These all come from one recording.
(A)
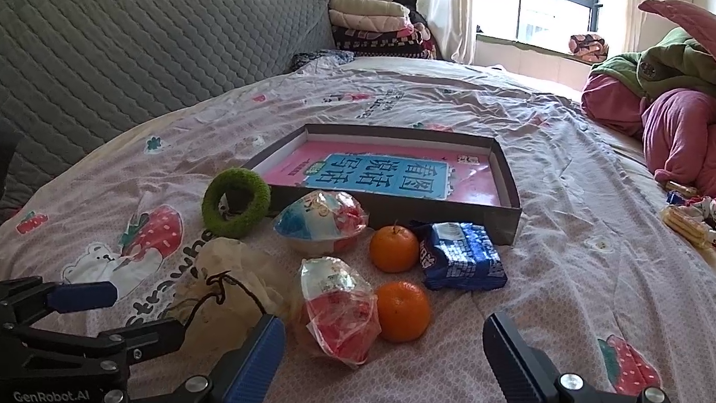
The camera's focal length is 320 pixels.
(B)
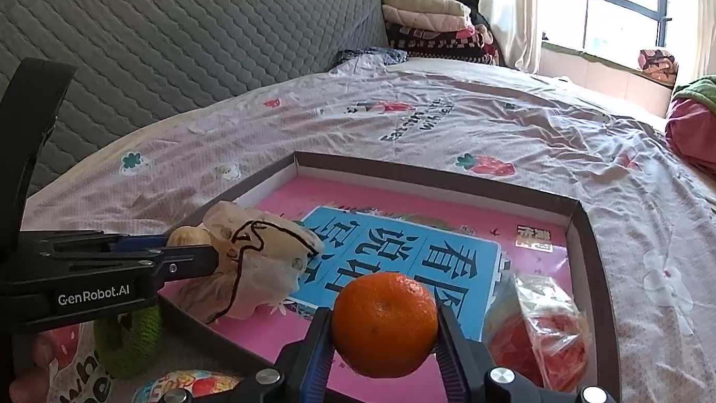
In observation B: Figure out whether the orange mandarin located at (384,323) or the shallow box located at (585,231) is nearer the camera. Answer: The orange mandarin is closest.
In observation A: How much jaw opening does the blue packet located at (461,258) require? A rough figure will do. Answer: It measures about 2 inches.
